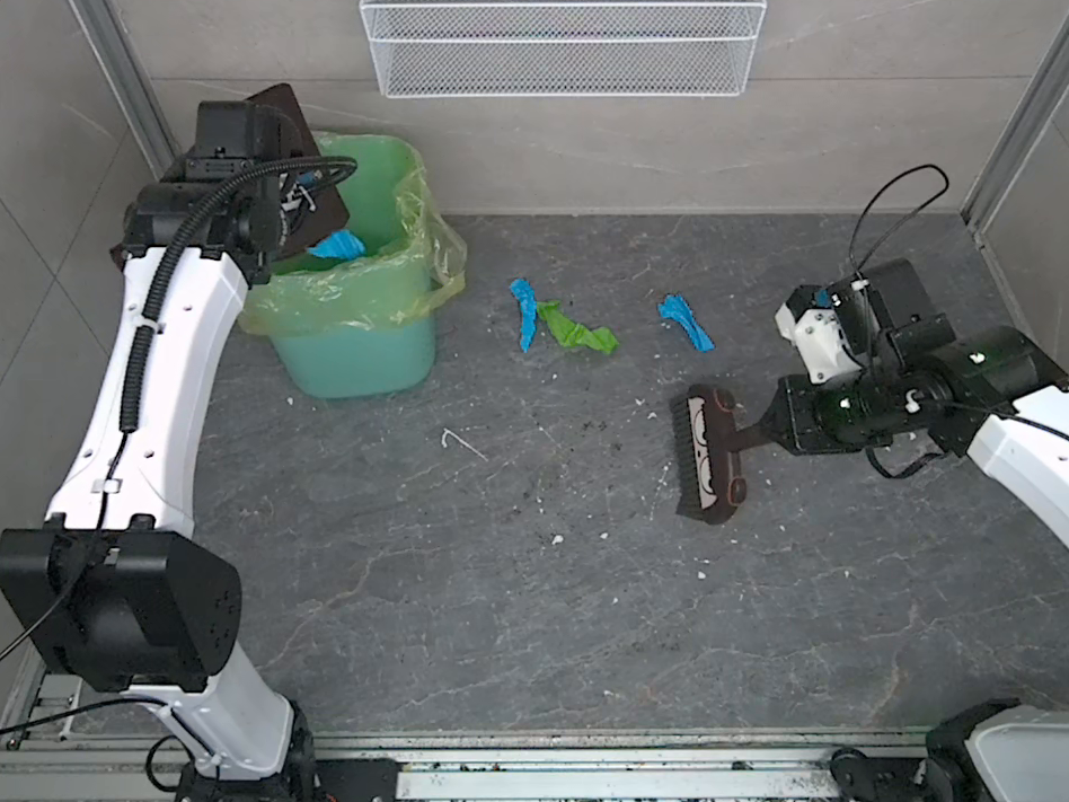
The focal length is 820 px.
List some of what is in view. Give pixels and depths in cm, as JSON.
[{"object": "white wire mesh basket", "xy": [436, 23], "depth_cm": 91.3}, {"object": "lime green paper scrap", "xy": [595, 337], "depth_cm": 106.9}, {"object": "blue paper scrap", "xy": [676, 307], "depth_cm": 110.7}]
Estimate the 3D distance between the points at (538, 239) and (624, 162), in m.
0.169
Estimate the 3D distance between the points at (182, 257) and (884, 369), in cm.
50.9
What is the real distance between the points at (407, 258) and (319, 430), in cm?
30.2
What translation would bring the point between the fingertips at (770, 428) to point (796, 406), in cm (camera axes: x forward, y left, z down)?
-10.3, 0.6, -3.5
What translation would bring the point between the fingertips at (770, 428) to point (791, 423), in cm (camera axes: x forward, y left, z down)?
-10.7, 1.2, -2.2
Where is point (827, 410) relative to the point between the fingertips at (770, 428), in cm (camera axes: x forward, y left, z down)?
-11.3, -1.6, -3.4
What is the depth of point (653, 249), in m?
1.202
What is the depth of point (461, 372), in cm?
105.8
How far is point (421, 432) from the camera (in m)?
1.009
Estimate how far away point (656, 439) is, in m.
0.998
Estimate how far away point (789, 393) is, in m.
0.691
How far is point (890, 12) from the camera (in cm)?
101.8
